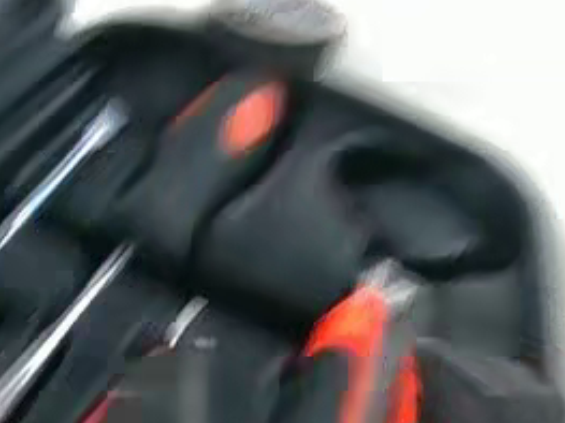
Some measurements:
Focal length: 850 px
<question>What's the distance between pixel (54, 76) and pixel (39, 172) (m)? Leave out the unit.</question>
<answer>0.03</answer>
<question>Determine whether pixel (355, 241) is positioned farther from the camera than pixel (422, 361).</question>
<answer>yes</answer>
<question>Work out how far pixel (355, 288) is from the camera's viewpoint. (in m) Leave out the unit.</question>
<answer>0.19</answer>
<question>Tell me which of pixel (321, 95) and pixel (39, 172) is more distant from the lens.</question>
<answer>pixel (321, 95)</answer>
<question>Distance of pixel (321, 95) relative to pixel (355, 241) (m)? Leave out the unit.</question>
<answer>0.07</answer>
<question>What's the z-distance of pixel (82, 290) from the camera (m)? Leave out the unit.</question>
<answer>0.17</answer>
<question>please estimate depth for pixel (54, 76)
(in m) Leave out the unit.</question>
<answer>0.22</answer>
